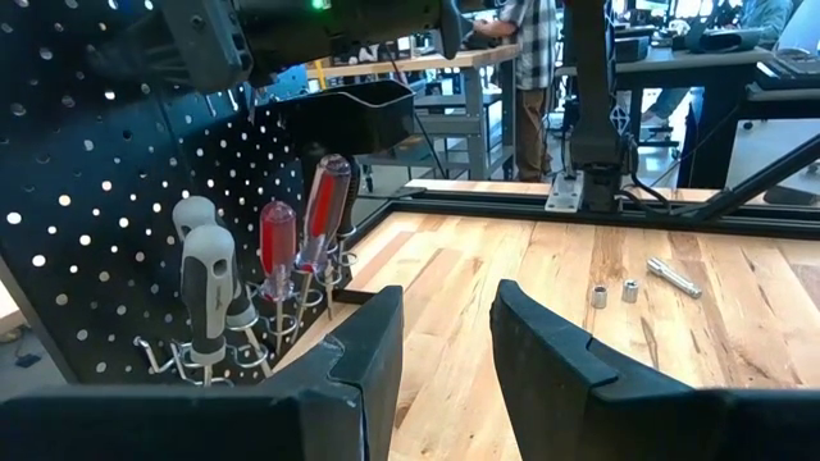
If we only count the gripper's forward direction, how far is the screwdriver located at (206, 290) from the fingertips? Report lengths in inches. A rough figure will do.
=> 4in
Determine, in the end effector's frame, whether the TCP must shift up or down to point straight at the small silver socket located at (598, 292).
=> down
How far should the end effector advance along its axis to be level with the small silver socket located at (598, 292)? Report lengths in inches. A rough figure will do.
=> 13in
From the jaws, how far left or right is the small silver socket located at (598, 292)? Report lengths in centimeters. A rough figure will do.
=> right 20cm
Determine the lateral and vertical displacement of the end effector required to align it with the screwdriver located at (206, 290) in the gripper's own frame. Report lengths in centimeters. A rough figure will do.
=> left 12cm, down 5cm
